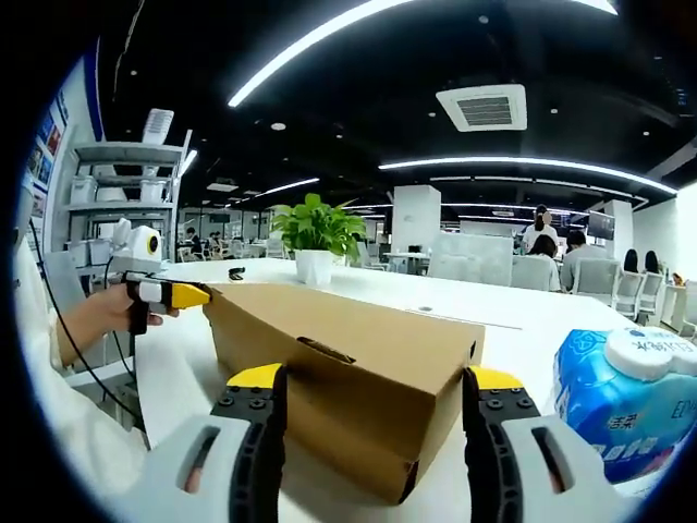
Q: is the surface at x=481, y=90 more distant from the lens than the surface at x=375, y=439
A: yep
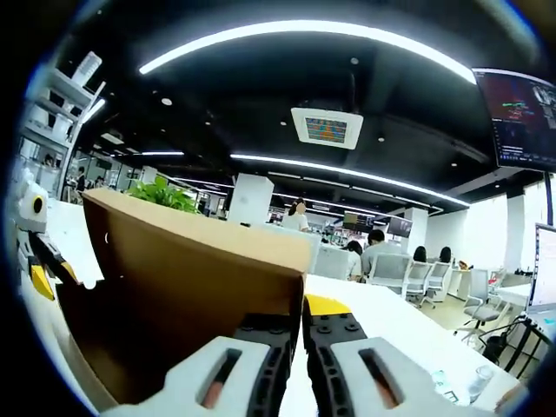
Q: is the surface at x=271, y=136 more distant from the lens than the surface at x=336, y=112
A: yep
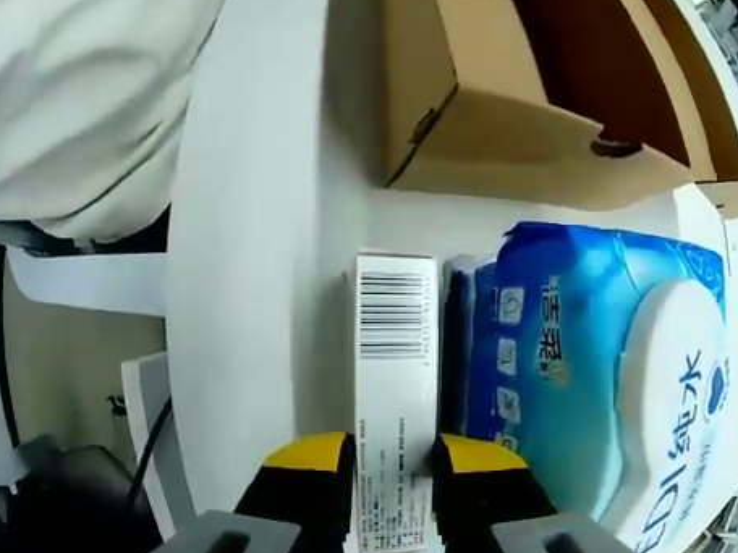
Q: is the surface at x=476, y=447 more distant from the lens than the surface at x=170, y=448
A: nope
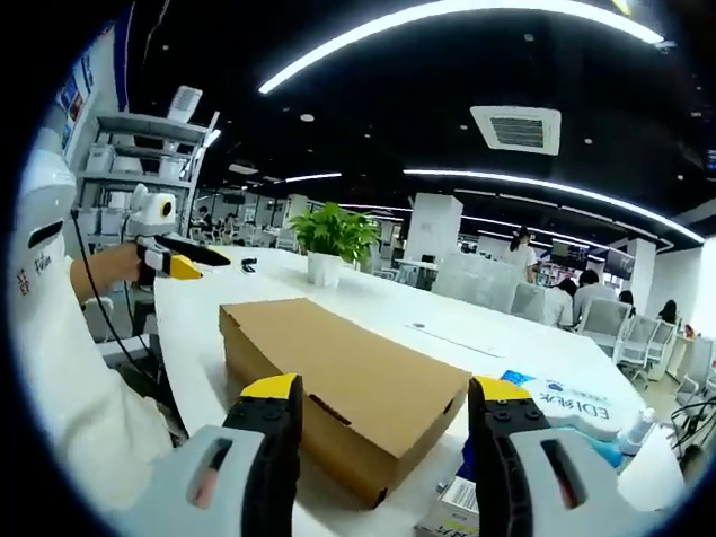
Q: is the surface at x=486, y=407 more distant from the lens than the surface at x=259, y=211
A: nope
